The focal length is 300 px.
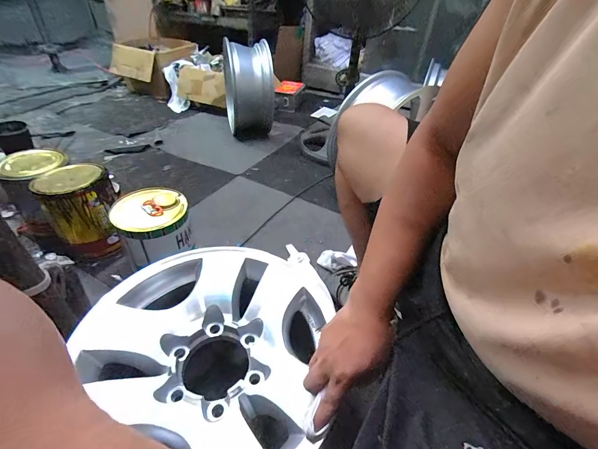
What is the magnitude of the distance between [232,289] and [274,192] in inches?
23.37

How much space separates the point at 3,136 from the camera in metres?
1.22

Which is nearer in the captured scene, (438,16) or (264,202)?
(264,202)

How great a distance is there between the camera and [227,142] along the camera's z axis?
1392 millimetres

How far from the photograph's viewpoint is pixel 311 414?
0.39 m

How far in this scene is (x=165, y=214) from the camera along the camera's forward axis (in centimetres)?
69.9

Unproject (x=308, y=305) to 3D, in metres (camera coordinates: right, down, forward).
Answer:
(0.019, 0.151, 0.564)

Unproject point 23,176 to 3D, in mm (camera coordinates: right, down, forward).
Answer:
(-719, -125, 787)

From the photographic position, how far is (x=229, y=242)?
904mm

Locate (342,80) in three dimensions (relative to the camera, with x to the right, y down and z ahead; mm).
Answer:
(184, -606, 1269)

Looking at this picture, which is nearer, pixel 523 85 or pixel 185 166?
pixel 523 85

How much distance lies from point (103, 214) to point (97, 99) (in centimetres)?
141.9

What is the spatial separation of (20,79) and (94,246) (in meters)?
1.75

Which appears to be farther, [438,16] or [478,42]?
[438,16]

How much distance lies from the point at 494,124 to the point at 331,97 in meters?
1.88

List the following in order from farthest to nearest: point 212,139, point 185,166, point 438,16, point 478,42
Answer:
point 438,16, point 212,139, point 185,166, point 478,42

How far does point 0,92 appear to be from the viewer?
1648 mm

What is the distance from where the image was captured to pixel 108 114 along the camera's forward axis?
64.80 inches

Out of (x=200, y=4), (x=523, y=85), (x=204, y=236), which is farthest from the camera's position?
(x=200, y=4)

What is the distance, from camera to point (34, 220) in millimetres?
841

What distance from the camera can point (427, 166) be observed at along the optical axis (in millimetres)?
372

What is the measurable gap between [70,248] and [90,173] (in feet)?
0.66

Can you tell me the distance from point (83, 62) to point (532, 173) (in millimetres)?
2902
